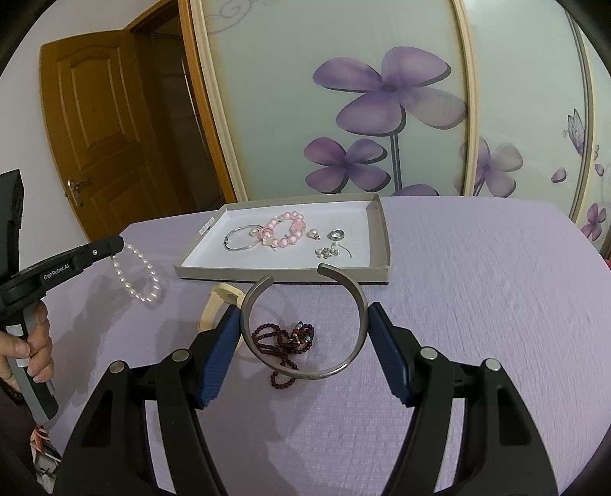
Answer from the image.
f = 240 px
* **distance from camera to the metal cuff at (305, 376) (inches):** 4
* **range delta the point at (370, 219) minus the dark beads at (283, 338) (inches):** 6
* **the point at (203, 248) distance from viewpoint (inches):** 15
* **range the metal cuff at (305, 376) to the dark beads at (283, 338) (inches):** 4
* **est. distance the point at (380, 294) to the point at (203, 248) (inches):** 12
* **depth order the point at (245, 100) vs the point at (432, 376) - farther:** point at (245, 100)
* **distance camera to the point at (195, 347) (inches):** 3
